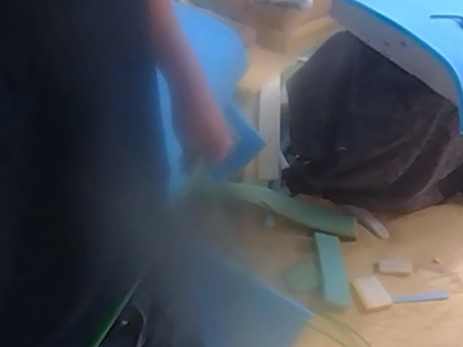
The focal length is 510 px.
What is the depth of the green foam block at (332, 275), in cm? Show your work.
Endpoints: (326, 234), (338, 308)
Real span: about 25.9 cm
Apparent span = sqrt((338 - 326)^2 + (308 - 234)^2) = 75 px
Distance = focal length * real span / apparent span = 510 * 25.9 / 75 = 176.1 cm
